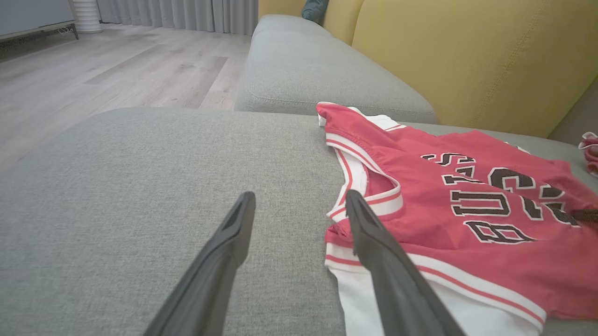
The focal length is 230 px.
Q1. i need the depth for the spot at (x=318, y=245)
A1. 7.2 inches, roughly.

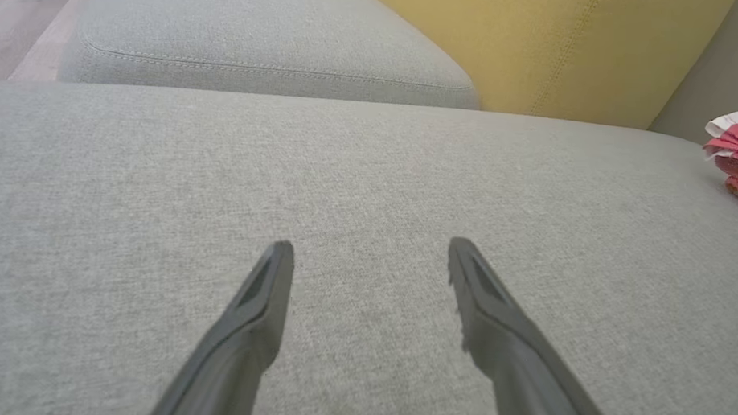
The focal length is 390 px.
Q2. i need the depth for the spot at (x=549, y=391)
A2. 2.4 inches, roughly.

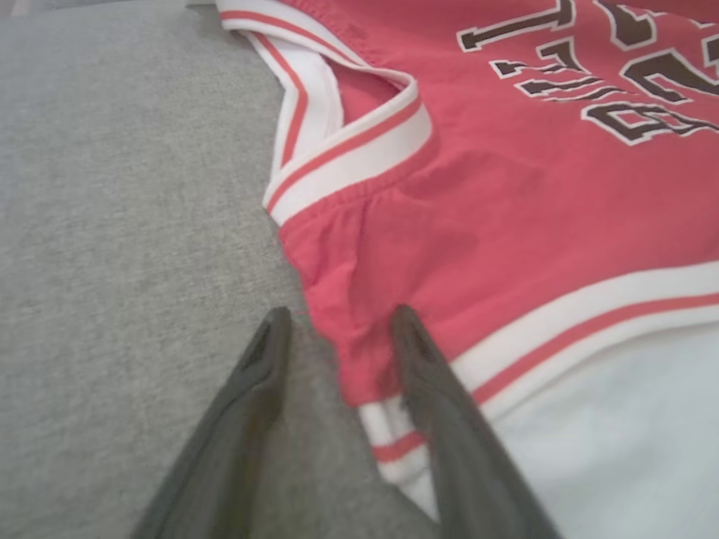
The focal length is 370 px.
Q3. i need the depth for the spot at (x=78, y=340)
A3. 3.5 inches, roughly.

